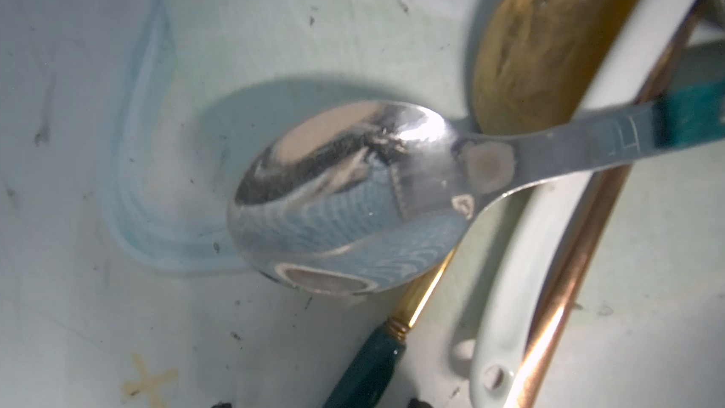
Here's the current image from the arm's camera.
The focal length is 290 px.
[INFO] tool tip to the green-handled spoon at (370, 366): 2 cm
[INFO] gap fingertips the copper handle at (559, 304): 8 cm
[INFO] vertical error from the gripper axis to the white ceramic spoon at (509, 290), wrist view: up: 4 cm
[INFO] gripper lateral delta to the white ceramic spoon at (509, 290): right: 5 cm
